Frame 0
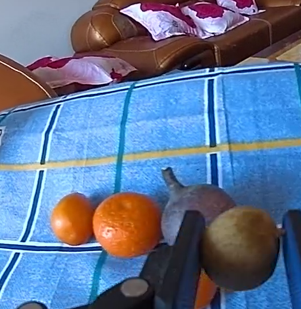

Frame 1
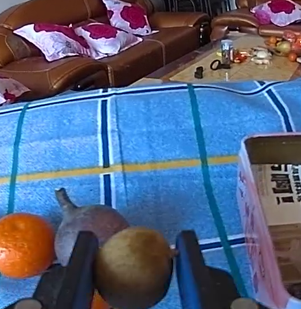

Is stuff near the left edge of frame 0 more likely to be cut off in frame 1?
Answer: Yes
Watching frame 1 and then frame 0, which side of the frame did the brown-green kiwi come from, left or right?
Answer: Left
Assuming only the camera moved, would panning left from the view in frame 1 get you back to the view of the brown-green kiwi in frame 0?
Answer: Yes
